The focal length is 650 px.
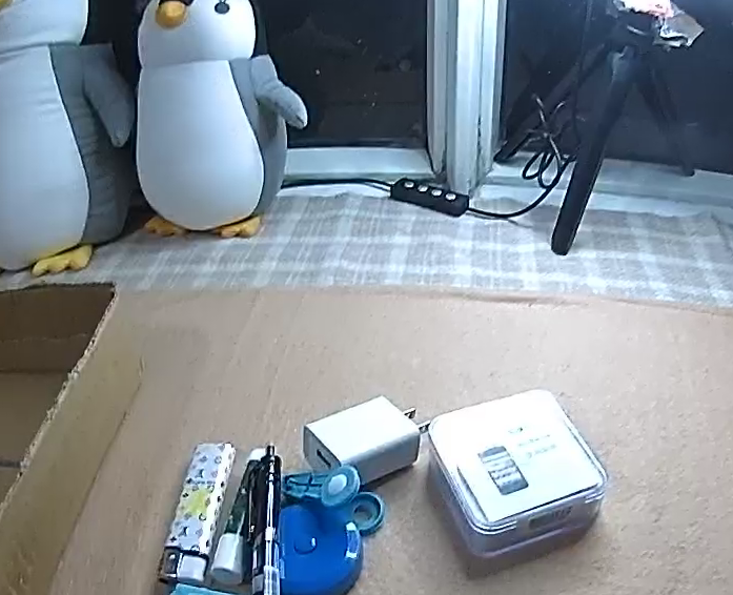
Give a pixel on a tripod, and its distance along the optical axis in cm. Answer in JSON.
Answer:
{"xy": [602, 131], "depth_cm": 44.7}

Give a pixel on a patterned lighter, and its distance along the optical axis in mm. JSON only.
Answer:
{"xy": [198, 512], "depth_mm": 292}

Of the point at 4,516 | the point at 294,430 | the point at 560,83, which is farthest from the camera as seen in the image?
the point at 560,83

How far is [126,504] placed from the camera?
0.311 metres

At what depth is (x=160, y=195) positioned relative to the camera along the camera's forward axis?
0.519 m

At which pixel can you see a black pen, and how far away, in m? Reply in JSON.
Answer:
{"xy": [264, 586], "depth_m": 0.240}

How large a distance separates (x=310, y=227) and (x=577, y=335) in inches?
9.59

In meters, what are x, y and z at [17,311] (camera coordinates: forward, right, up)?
(0.384, -0.230, 0.001)

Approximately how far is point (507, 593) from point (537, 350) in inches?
6.65

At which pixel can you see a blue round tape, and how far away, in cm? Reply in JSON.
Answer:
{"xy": [317, 549], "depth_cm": 26.7}

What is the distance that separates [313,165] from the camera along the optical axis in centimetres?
60.2

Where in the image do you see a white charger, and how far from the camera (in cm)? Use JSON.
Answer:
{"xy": [364, 438], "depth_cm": 30.1}

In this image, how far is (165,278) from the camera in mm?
495

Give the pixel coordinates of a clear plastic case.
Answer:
(518, 486)

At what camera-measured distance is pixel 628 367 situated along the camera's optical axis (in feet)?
1.205

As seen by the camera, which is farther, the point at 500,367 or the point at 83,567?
the point at 500,367

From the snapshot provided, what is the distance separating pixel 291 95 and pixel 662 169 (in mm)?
342

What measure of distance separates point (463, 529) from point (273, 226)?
340 millimetres

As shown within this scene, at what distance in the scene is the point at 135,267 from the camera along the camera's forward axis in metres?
0.516

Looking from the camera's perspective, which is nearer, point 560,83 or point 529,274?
point 529,274

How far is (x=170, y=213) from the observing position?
528mm

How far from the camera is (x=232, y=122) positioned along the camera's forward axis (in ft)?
1.591

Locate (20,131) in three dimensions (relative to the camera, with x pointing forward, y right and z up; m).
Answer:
(0.479, -0.290, 0.151)
